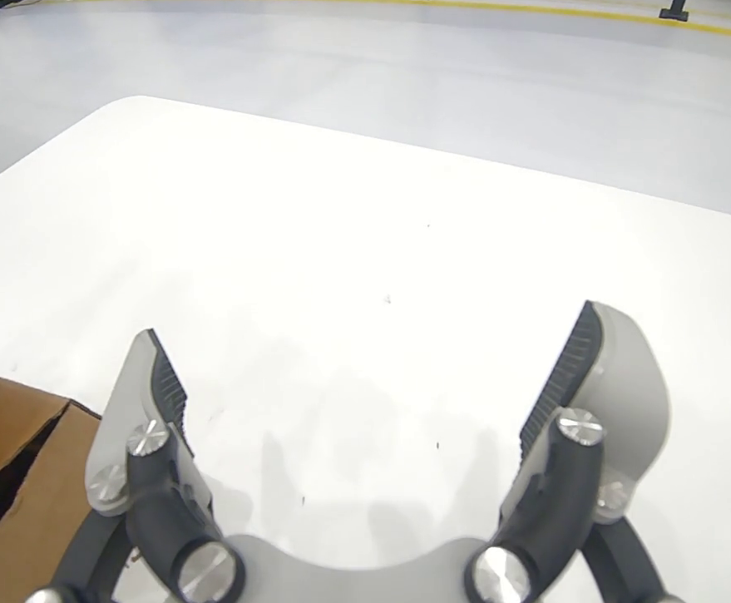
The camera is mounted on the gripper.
The camera is separated from the point at (107,19) by 347.2 cm.
Measured in 3D, the distance from the point at (107,19) to the table at pixel (338,236) is 468.3 cm.
From the viewpoint of this photo, the table at pixel (338,236) is 33.2 cm away.
Measured from the camera, the point at (196,250) is 33.8 cm away.
In the real scene, the point at (403,393) and the point at (106,17) are separated by 494.5 cm, point to point.
The point at (403,393) appears at a camera distance of 24.2 cm.
The distance between the lens and the point at (241,51) is 254.1 cm.
In the real scene, the point at (376,123) and the point at (288,532) are separated by 183.8 cm, point to point.
